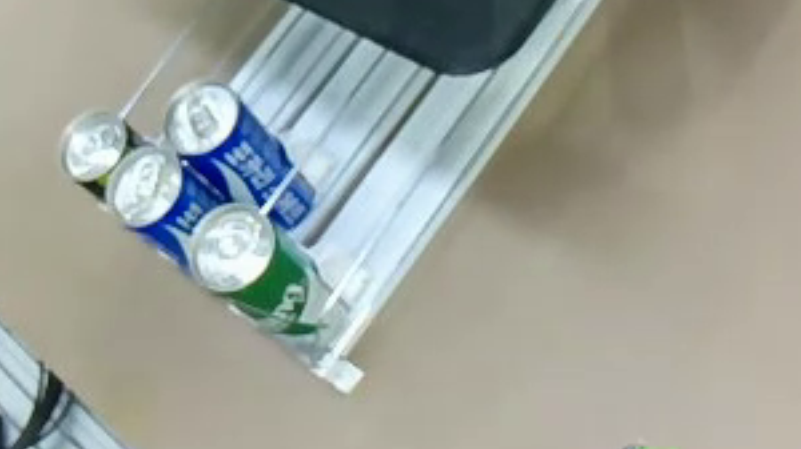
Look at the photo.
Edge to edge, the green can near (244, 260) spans 4.8 centimeters.
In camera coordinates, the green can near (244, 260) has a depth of 52.6 centimeters.
